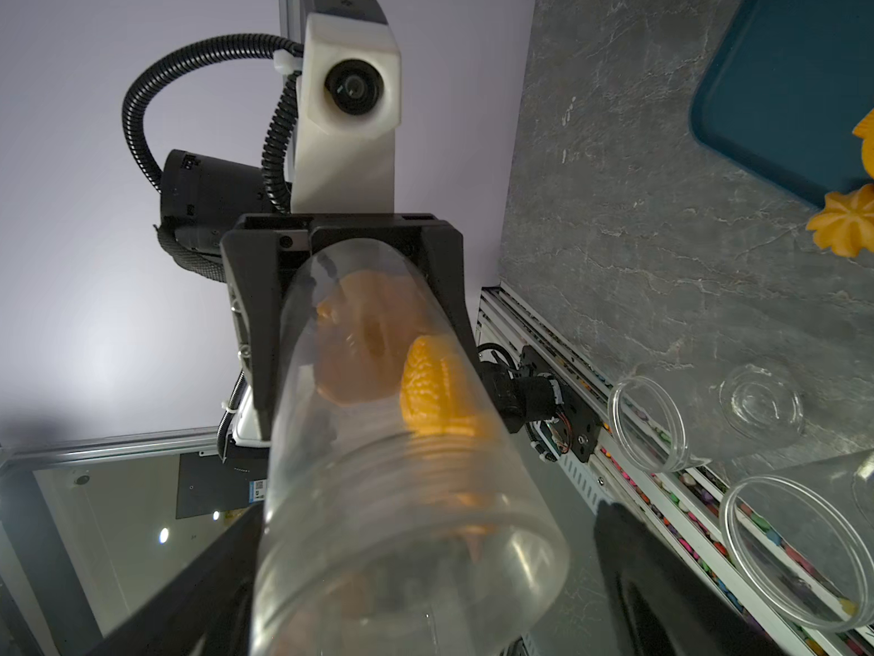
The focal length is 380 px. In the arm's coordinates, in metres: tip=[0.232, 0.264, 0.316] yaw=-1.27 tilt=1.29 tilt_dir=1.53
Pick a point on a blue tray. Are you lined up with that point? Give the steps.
Blue tray: at (815, 44)
Where the gripper would land, going straight down: right of the picture
Error right in the picture ≈ -0.109 m
Error up in the picture ≈ 0.202 m
Picture right, in the arm's axes = (cos(yaw), sin(yaw)) = (cos(-1.27), sin(-1.27)) = (0.296, -0.955)
Picture up, in the arm's axes = (-sin(yaw), cos(yaw)) = (0.955, 0.296)
Move = error right · picture right + error up · picture up = -0.109 · (0.296, -0.955) + 0.202 · (0.955, 0.296) = (0.161, 0.164) m
Goal = tip + move = (0.232, 0.264) + (0.161, 0.164) = (0.393, 0.428) m
Distance to move = √(0.161² + 0.164²) = 0.230 m
Lined up (within 0.02 m)? 0.230 ≥ 0.02, so no
